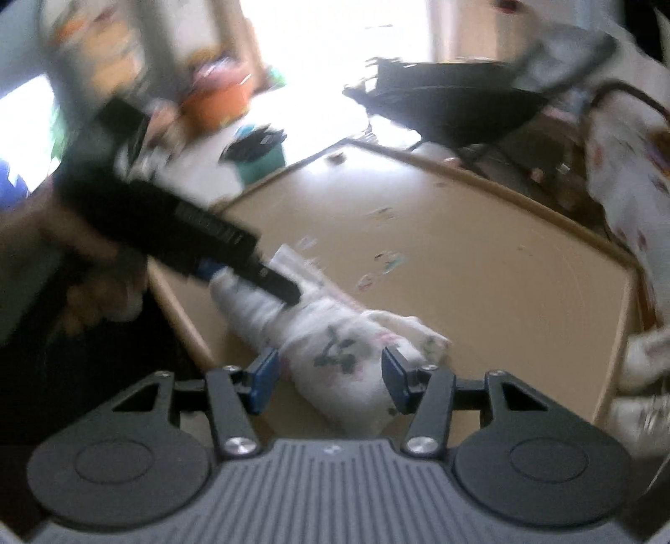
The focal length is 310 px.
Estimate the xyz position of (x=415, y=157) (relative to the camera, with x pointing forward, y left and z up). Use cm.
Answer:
(40.7, -12.0, 17.8)

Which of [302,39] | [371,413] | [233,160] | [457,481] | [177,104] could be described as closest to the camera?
[457,481]

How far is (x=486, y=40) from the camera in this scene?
5.440 ft

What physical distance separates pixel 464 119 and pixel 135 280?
2.563 ft

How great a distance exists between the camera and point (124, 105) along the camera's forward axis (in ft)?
0.489

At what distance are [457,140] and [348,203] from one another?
1.786 feet

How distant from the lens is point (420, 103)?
2.132ft

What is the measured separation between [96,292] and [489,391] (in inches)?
8.20

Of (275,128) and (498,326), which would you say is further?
(275,128)

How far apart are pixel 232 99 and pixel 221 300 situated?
2291 mm

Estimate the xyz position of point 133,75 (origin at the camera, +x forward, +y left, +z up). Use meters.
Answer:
(1.535, 1.433, 1.501)

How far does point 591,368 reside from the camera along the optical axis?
0.185m

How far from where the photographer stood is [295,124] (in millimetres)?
1804

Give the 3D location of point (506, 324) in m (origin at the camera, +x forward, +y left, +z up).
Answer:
(0.231, -0.148, -0.035)

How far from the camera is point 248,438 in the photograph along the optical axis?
0.059 meters

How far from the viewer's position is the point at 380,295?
0.272m

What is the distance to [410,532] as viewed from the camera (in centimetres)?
3.5

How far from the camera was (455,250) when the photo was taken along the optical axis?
29.4cm

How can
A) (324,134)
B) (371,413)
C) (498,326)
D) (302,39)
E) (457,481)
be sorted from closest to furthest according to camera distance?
(457,481), (371,413), (498,326), (324,134), (302,39)

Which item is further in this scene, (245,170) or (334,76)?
(334,76)

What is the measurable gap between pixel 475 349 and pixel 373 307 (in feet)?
0.307

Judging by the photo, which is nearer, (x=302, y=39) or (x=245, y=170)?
(x=245, y=170)

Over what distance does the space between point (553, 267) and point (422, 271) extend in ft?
0.470
